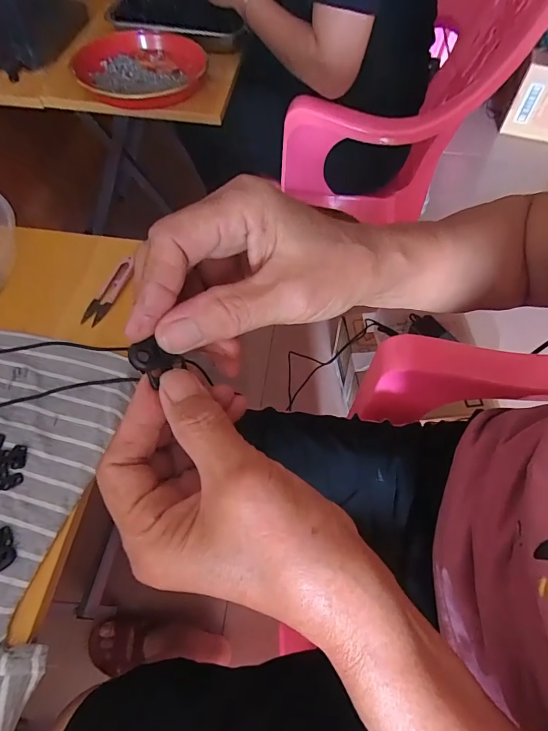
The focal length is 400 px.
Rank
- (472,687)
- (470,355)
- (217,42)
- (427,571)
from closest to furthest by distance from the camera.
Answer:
(472,687), (427,571), (470,355), (217,42)

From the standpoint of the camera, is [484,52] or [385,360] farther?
[484,52]

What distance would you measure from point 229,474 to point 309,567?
0.144ft

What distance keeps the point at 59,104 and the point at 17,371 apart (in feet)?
1.729

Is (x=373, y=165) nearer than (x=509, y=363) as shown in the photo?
No

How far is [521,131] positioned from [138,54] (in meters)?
1.521

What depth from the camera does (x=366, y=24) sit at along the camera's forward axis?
0.593 meters

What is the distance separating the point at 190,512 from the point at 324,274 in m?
0.118

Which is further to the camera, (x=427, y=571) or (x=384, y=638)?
(x=427, y=571)

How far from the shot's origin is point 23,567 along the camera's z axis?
0.321m

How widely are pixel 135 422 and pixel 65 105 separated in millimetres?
755

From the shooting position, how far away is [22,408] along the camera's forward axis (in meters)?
0.400

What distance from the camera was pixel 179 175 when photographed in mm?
979

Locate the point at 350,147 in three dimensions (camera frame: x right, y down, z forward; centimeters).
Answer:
(14.2, -39.0, 73.8)

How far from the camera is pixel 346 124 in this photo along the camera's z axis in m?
0.699

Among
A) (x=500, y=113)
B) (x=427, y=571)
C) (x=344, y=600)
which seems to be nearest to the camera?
(x=344, y=600)

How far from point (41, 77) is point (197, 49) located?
0.275 m

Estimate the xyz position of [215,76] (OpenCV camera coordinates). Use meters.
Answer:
(-0.107, -0.538, 0.795)

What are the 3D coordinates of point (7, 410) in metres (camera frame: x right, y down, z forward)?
(-0.258, 0.047, 0.399)

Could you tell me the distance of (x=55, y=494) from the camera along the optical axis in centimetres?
35.4

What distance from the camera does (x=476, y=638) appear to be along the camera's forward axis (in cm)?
26.3

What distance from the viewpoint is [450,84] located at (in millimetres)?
866

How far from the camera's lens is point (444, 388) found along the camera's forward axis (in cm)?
44.4
